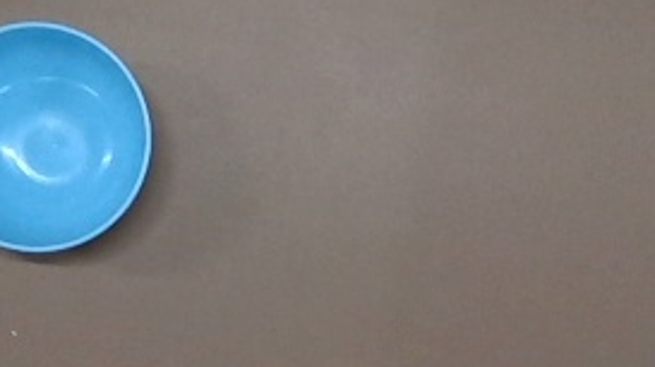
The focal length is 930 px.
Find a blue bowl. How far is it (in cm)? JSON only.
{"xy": [39, 133], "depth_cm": 58.0}
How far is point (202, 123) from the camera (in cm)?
59.7
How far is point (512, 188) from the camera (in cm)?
60.7
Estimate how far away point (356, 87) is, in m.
0.600
